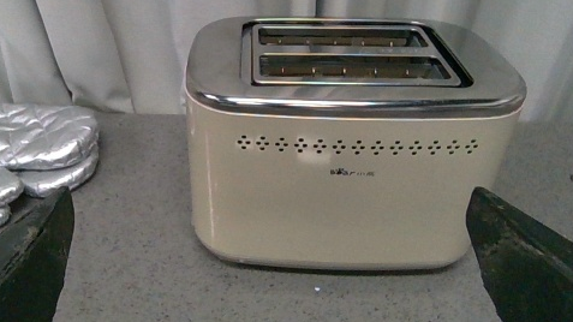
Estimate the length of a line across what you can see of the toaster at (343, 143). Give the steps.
True span ≈ 22.8 cm
Edges: (189, 143), (507, 143)
Apparent span = 507 − 189 = 318 px
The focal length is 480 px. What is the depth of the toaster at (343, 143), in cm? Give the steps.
Distance from the camera = focal length × true span / apparent span = 480 × 22.8 / 318 = 34.4 cm
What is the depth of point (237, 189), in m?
0.36
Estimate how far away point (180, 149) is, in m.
0.56
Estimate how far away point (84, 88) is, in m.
0.61
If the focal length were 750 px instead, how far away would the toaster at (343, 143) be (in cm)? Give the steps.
Distance from the camera = focal length × true span / apparent span = 750 × 22.8 / 318 = 53.8 cm
